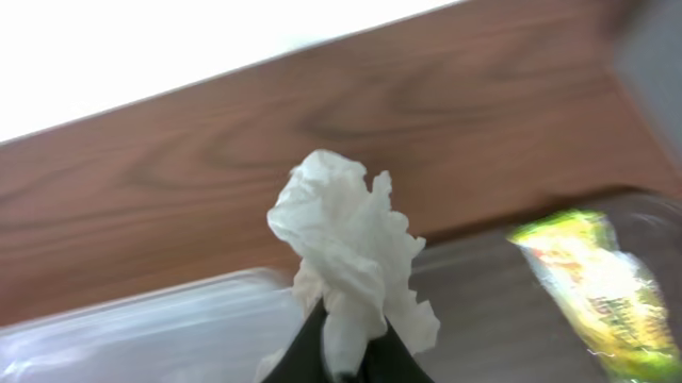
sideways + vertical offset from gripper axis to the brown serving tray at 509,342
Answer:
0.129 m right, 0.149 m down
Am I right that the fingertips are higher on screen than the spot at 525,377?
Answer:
yes
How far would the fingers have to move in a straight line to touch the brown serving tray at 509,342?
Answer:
0.229 m
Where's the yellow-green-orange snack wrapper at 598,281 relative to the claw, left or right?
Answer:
right
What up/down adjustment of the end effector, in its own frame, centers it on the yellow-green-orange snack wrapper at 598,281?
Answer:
0.101 m down
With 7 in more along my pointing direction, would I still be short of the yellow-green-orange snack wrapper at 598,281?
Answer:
no
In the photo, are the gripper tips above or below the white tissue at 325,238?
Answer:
below
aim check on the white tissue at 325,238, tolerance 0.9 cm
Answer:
no
